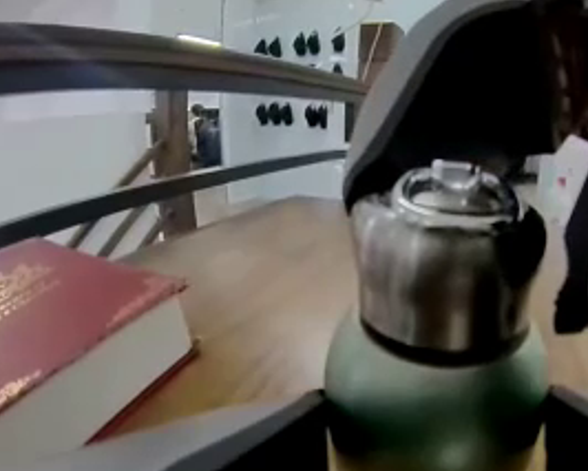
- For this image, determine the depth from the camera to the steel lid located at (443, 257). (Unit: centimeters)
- 6.2 centimetres
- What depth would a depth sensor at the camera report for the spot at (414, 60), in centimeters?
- 11.3 centimetres
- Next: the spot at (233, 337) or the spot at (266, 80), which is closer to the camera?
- The spot at (233, 337)
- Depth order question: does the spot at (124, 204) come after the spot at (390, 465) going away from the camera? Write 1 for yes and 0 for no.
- 1
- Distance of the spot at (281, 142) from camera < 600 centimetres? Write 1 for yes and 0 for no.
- 1
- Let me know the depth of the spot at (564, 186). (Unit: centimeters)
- 179.0 centimetres
